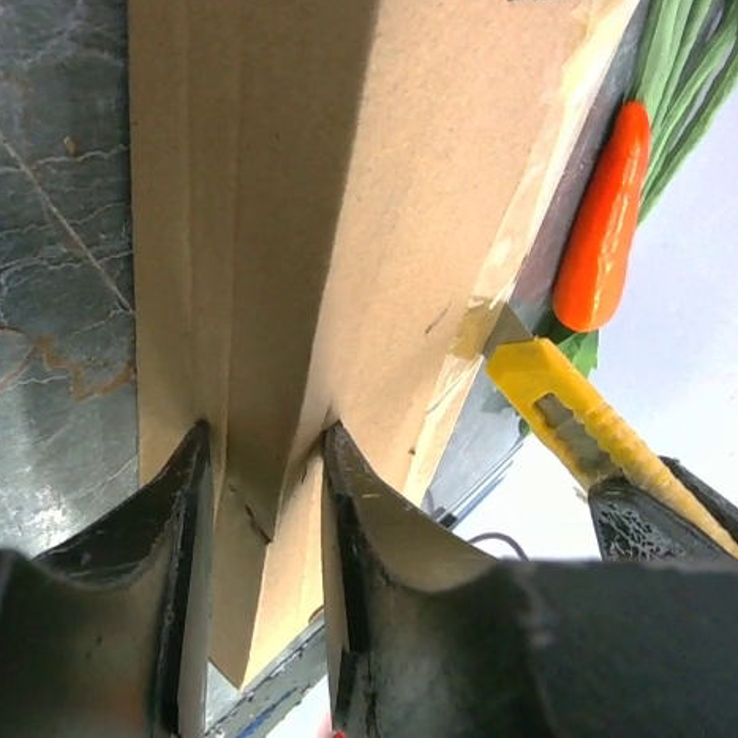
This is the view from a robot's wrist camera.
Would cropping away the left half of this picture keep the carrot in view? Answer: yes
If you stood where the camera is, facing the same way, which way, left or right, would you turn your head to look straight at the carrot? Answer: right
